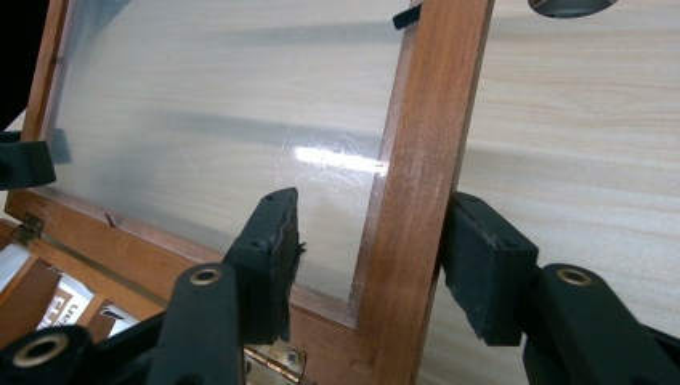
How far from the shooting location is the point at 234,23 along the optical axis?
347 mm

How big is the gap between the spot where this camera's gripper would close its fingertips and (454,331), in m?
0.07

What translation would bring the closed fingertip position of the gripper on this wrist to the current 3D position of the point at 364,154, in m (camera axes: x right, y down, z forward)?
(0.006, -0.028, 0.090)

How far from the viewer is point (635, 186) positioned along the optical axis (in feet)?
0.47

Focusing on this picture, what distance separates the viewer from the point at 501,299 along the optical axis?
72mm

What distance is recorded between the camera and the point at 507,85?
19.4cm

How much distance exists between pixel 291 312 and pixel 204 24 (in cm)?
36.7

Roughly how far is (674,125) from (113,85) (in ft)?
1.48

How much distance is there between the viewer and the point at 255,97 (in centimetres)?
26.9

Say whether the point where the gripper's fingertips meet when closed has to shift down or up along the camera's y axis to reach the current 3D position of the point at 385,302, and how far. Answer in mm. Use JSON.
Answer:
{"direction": "down", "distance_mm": 21}

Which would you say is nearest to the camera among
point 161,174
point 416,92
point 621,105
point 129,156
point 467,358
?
point 416,92

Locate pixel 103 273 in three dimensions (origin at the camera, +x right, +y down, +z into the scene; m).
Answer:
(-0.103, 0.036, 0.151)

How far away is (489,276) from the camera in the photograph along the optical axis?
0.237 ft

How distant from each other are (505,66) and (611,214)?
10.2 cm

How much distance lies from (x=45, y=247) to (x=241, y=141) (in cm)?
12.4

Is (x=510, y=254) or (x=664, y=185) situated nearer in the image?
(x=510, y=254)

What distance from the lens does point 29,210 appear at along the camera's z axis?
200mm

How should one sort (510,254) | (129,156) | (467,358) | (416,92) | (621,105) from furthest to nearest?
(129,156)
(621,105)
(467,358)
(416,92)
(510,254)

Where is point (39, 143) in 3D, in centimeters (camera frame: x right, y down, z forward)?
(-15.7, -2.5, 18.1)

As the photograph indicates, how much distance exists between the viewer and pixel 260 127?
24.7 cm

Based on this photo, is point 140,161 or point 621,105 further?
point 140,161

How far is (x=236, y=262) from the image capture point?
0.07 meters

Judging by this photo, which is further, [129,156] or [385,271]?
[129,156]

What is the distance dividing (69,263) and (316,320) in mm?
137

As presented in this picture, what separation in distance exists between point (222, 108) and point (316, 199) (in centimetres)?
13.4

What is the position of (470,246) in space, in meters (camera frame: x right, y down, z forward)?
(0.030, 0.012, 0.079)

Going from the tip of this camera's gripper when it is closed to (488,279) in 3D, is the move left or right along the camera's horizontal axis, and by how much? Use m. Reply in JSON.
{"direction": "right", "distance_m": 0.022}
